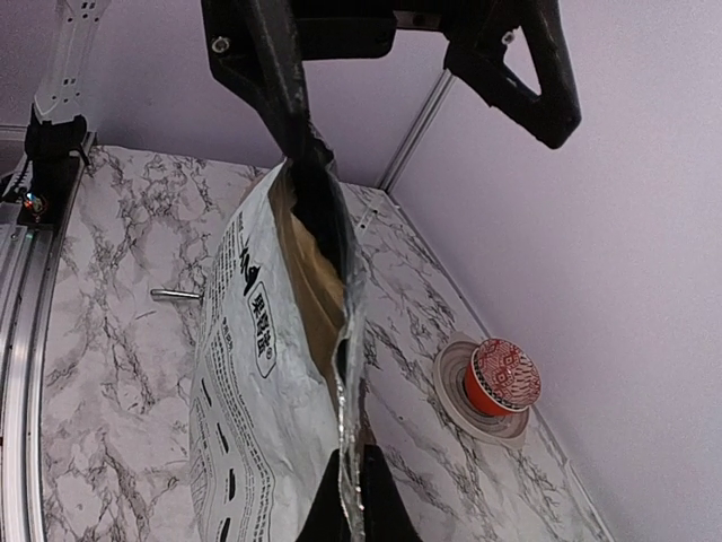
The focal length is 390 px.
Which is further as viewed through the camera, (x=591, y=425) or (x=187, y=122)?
(x=187, y=122)

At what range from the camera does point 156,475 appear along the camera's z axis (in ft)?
0.974

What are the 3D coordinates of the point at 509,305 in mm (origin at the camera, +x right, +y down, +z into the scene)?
(307, 72, 712)

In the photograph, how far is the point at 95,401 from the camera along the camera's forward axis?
1.044 ft

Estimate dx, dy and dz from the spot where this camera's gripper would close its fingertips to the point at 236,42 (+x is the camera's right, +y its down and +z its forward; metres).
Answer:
(-0.039, -0.125, 0.015)

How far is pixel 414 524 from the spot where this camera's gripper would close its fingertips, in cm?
36.8

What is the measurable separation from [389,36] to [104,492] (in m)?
0.396

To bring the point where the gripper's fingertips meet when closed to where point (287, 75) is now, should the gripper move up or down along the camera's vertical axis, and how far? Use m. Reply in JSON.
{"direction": "up", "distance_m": 0.091}

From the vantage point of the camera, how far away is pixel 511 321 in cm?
70.4

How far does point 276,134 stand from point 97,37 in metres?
0.743

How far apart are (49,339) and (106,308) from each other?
84mm

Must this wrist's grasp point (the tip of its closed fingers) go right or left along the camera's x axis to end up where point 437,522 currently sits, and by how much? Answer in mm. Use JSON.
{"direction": "right", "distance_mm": 99}

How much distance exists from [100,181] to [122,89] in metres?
0.210

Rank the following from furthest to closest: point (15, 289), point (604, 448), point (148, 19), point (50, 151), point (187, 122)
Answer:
point (187, 122), point (148, 19), point (604, 448), point (50, 151), point (15, 289)

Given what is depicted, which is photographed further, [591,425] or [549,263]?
[549,263]

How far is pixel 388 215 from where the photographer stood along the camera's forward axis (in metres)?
0.906

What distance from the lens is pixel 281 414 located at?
0.121 m

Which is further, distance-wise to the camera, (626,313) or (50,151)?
(626,313)

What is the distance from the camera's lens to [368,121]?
893 mm

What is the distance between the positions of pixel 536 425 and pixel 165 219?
0.701 metres

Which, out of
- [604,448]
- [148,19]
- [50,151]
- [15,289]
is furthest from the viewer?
[148,19]

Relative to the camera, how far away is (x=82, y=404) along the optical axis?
30.8 cm

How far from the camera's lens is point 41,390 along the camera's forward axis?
0.294 meters

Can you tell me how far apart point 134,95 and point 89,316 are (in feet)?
1.593

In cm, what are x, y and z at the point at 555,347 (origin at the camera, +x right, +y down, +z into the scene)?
(36.4, 14.0, 61.9)

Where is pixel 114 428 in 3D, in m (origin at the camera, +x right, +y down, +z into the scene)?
(-0.231, 0.156, 0.309)

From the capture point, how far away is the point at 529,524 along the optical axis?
0.416m
